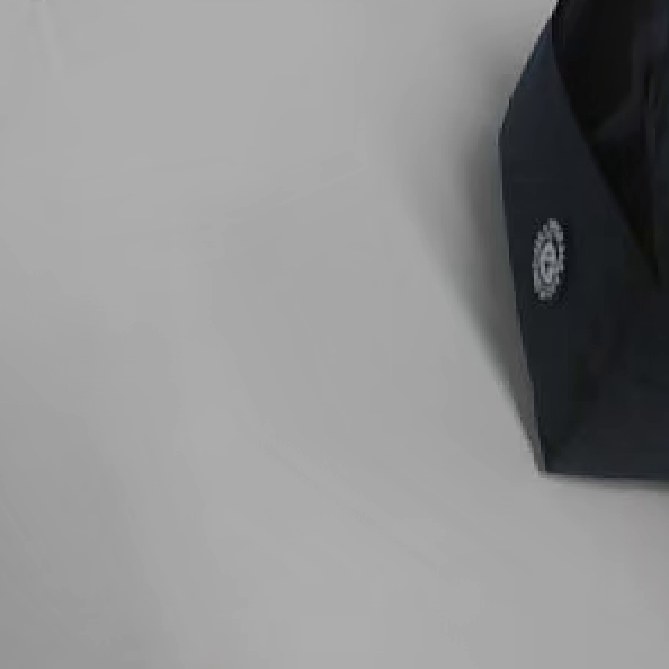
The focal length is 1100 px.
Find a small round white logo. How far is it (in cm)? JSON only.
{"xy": [550, 257], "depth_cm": 41.6}
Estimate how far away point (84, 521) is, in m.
0.41
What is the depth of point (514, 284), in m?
0.48
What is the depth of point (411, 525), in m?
0.41
